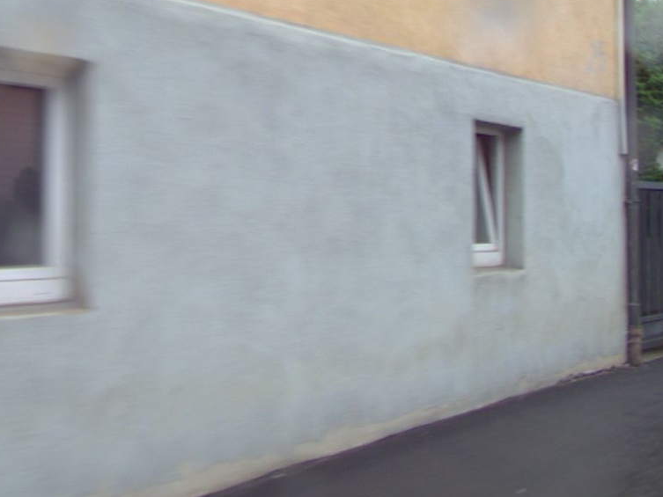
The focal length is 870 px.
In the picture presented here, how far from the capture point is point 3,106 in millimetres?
3131

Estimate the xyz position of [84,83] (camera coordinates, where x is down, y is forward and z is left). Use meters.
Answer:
(-0.63, 3.33, 0.98)

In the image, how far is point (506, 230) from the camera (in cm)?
629

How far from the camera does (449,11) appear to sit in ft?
17.8

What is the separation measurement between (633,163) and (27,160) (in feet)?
18.3

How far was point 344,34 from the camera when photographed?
15.0 feet

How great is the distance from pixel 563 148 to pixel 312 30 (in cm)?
283

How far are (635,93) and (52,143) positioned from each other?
690 centimetres

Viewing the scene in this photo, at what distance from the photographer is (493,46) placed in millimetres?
5848

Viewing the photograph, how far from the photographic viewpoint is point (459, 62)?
5.46 meters

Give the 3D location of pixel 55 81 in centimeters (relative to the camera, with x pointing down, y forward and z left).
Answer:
(-65, 336, 110)

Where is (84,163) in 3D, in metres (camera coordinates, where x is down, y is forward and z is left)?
(-0.32, 3.35, 0.98)

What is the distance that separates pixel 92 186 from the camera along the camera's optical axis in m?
3.32

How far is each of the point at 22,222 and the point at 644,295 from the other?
5679 millimetres

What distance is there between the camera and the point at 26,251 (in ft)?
10.7

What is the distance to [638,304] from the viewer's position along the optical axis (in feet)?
27.1

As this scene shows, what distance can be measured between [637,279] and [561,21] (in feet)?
7.87

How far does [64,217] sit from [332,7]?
6.26 feet
